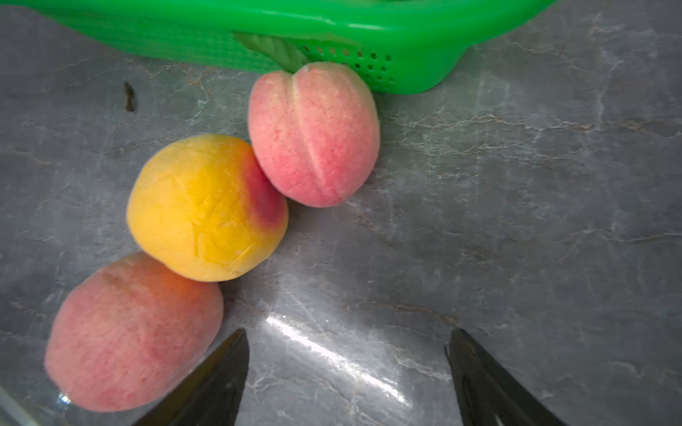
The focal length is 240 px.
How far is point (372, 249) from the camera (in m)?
0.164
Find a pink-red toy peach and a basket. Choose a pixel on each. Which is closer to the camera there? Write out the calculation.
Pink-red toy peach: pixel (313, 121), depth ≈ 11.2 cm
Basket: pixel (375, 28), depth ≈ 7.9 cm
Comparison: 7.9 < 11.2
Closer to the camera: basket
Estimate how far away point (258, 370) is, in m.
0.169
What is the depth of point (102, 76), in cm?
23.8
